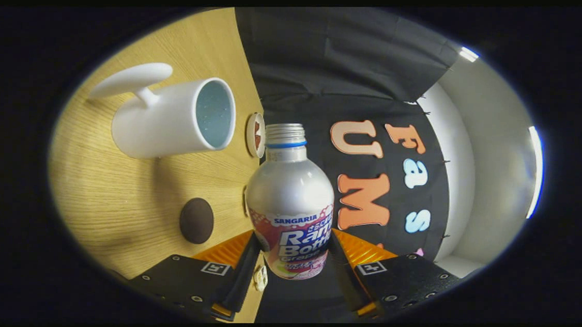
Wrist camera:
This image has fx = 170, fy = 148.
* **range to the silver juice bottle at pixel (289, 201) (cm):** 9
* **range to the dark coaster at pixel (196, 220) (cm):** 20
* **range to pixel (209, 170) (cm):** 26
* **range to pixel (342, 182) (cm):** 76
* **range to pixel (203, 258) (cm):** 8
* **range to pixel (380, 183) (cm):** 75
